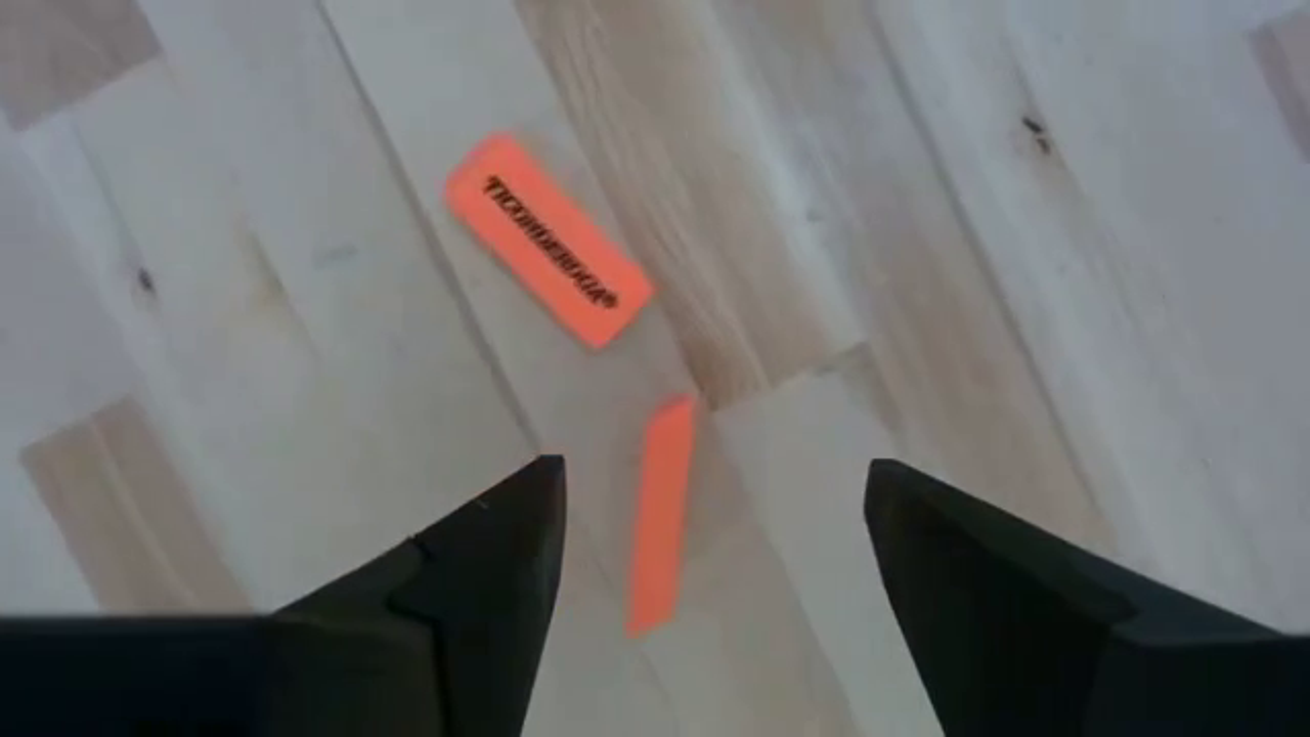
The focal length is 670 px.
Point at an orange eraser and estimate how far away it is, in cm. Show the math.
Position in the image: (520, 213)
Edges: (468, 158), (627, 323)
Apparent size = sqrt((627 - 468)**2 + (323 - 158)**2) = 229 px
Real size ~ 5.6 cm
Distance = focal length * real size / apparent size = 670 * 5.6 / 229 = 16.4 cm
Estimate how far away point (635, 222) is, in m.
0.17
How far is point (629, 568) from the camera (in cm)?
17.5
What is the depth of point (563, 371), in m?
0.17
